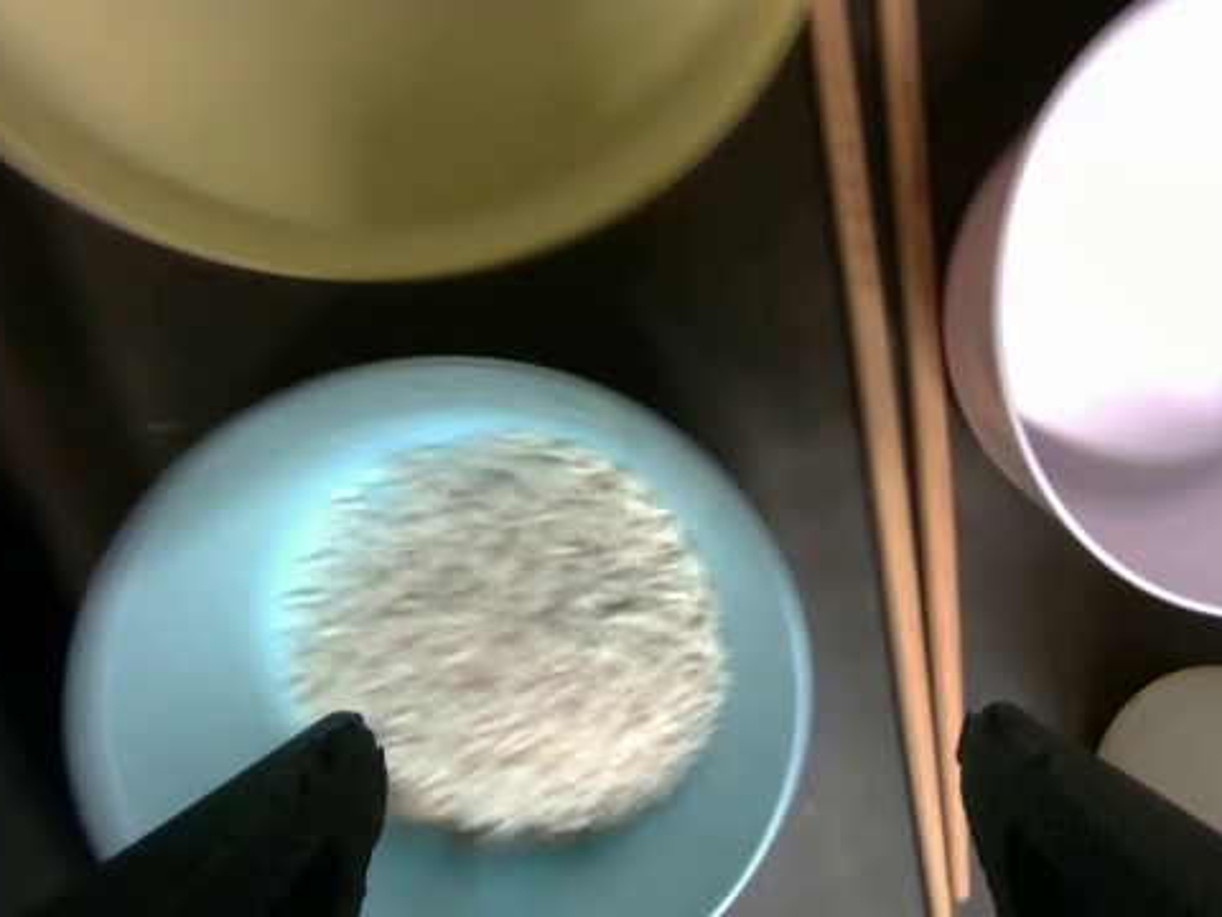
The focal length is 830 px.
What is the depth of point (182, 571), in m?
0.16
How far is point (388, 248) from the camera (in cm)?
17.0
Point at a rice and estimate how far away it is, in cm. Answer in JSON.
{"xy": [507, 610], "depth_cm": 17.8}
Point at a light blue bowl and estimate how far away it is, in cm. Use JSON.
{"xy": [179, 709], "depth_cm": 16.0}
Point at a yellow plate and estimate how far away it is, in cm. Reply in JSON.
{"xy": [314, 138], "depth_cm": 16.8}
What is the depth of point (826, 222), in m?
0.18
